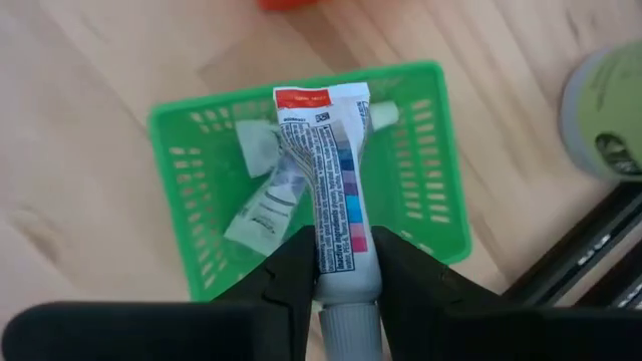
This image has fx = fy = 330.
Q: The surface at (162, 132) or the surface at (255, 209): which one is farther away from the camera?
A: surface at (255, 209)
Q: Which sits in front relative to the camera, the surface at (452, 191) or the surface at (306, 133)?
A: surface at (306, 133)
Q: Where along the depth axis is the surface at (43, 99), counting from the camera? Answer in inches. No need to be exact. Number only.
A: 7
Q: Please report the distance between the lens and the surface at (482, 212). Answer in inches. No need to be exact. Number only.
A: 10
